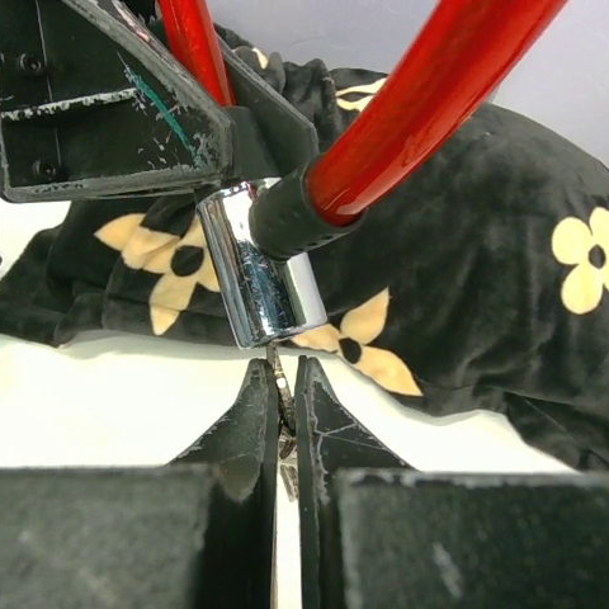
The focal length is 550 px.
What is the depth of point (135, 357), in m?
0.564
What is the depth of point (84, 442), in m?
0.502
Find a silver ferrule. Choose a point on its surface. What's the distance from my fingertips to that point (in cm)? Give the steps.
Where the fingertips would meet: pixel (290, 368), depth ≈ 15.0 cm
Silver ferrule: pixel (274, 307), depth ≈ 13.1 cm
Ahead = object depth - fingertip depth = 13.1 - 15.0 = -1.9 cm
Right of the fingertips ≈ -0.4 cm
Down from the fingertips ≈ -1.6 cm
Total distance = √(ahead² + right² + down²) = √((-1.9)² + (-0.4)² + (-1.6)²) = 2.5 cm
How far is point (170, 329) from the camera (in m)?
0.549
